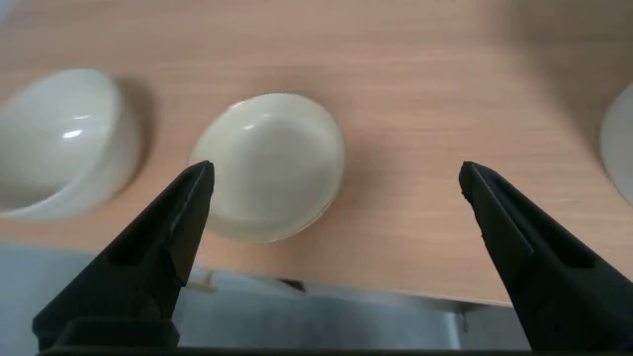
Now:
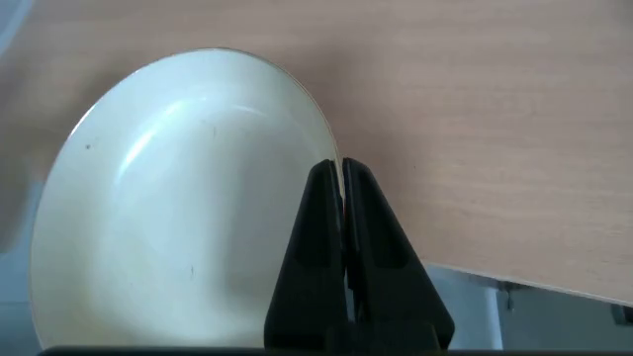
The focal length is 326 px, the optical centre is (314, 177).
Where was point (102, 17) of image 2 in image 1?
[52, 64]
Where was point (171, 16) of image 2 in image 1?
[125, 64]
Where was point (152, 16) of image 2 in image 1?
[106, 64]
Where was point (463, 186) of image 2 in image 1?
[399, 215]
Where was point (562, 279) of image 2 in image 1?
[486, 292]
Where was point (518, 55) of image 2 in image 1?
[439, 100]
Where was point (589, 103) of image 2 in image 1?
[496, 139]
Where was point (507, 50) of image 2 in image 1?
[430, 96]
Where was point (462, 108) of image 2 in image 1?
[395, 146]
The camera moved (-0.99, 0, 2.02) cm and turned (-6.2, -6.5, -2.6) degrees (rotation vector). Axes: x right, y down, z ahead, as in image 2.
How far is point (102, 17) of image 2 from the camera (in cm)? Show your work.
Match in image 1: (52, 64)
Lens distortion: small
Without the rotation = (52, 64) rotated by (6.2, 6.5, 2.6) degrees = (104, 23)
Shift in y = 23 - 17 = 6 px, too small to triangulate
Depth by eye ~ 44.9 cm
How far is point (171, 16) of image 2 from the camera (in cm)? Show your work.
Match in image 1: (125, 64)
Lens distortion: small
Without the rotation = (125, 64) rotated by (6.2, 6.5, 2.6) degrees = (170, 23)
Shift in y = 23 - 16 = 7 px, too small to triangulate
Depth by eye ~ 40.5 cm
